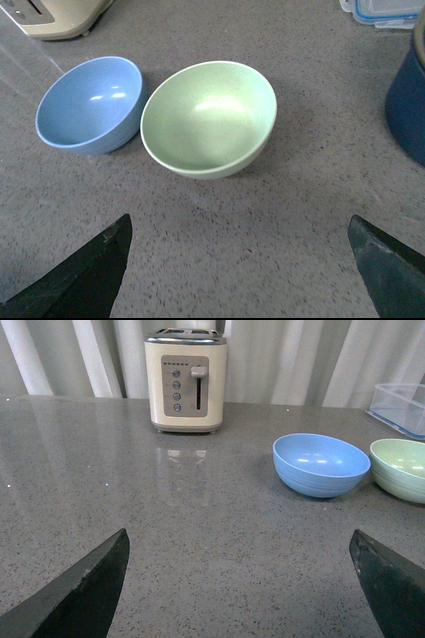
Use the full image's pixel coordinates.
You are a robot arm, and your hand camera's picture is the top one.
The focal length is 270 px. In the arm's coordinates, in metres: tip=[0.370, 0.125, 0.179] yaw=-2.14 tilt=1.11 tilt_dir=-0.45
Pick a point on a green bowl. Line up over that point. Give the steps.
Green bowl: at (209, 119)
Where the gripper would land: (262, 282)
Gap right in the picture ≈ -0.043 m
Gap up in the picture ≈ 0.171 m
Picture right, in the arm's axes = (cos(yaw), sin(yaw)) = (cos(-2.14), sin(-2.14)) = (-0.539, -0.842)
Picture up, in the arm's axes = (-sin(yaw), cos(yaw)) = (0.842, -0.539)
Move = gap right × picture right + gap up × picture up = -0.043 × (-0.539, -0.842) + 0.171 × (0.842, -0.539) = (0.167, -0.056) m
New position = tip + move = (0.370, 0.125) + (0.167, -0.056) = (0.537, 0.069) m
Distance to move = √(0.167² + (-0.056)²) = 0.176 m
Lined up already (within 0.02 m)? 0.176 ≥ 0.02, so no
